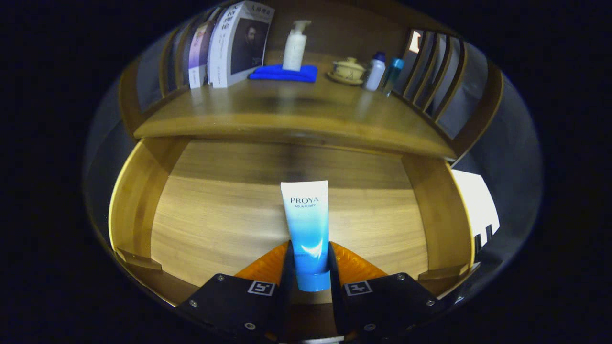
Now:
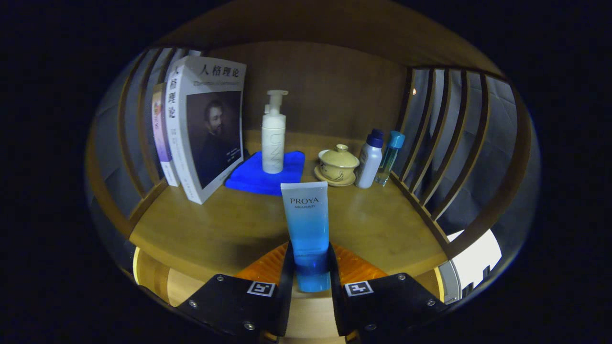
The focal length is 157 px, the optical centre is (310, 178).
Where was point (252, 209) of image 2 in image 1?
[276, 87]
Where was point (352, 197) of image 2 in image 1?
[360, 95]
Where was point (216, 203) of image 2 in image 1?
[242, 87]
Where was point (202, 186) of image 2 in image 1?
[231, 74]
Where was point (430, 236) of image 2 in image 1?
[434, 133]
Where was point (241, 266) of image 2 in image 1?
[268, 110]
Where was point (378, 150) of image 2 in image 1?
[382, 63]
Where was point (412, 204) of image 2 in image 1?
[414, 110]
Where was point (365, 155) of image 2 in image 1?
[371, 65]
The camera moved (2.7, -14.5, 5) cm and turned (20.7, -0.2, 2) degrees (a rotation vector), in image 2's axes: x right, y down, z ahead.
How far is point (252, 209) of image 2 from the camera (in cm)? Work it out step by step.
Same point in image 1: (276, 87)
Lens distortion: too large to triangulate
Depth by eye ≈ 22.9 cm
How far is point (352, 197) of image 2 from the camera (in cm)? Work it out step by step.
Same point in image 1: (360, 95)
Lens distortion: too large to triangulate
Depth by eye ≈ 28.9 cm
